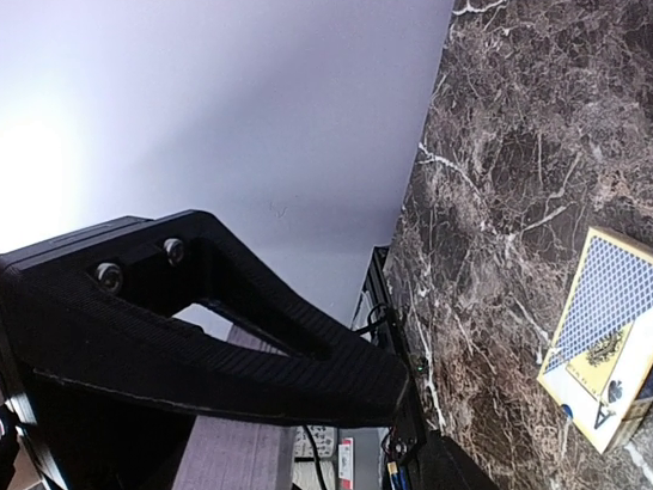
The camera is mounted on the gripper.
Tell me the distance from the viewpoint to point (262, 46). No need to be exact. Reply in plain English.

43 cm, roughly.

distance camera point (513, 322)
No need to be exact. Reply in plain English.

It's 26 cm away.

How long would a straight line from point (513, 322) to point (600, 422) be? No need to be exact. Reply in plain English.

Roughly 12 cm.

In this image, which is closer: point (306, 213) or point (150, 91)? Reply in plain English.

That would be point (150, 91).

